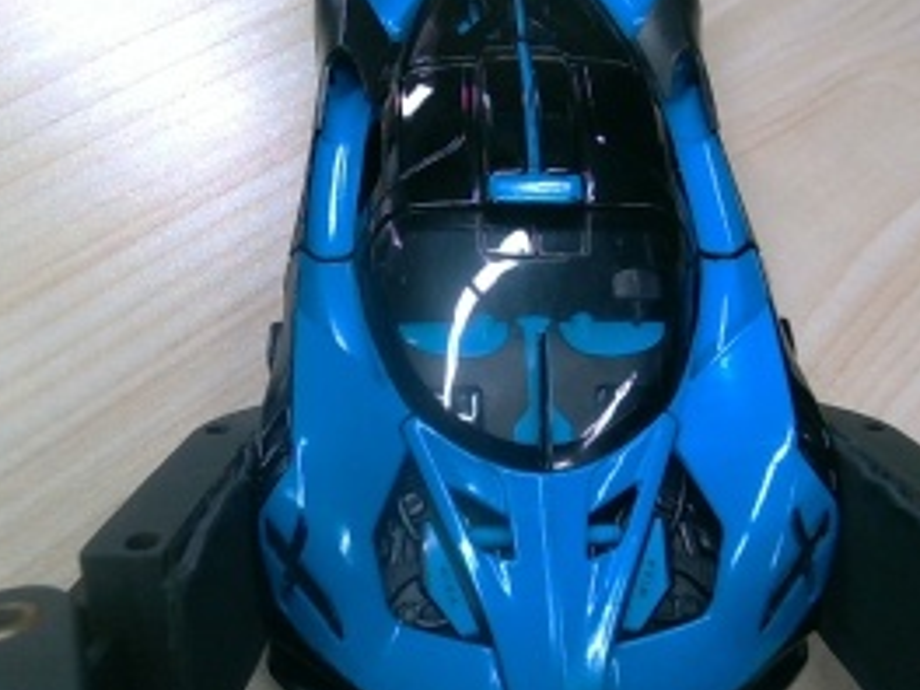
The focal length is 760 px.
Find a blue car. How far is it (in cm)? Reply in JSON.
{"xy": [547, 523], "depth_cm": 7.6}
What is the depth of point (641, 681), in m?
0.07
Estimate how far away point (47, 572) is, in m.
0.10
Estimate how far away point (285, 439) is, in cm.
7.9
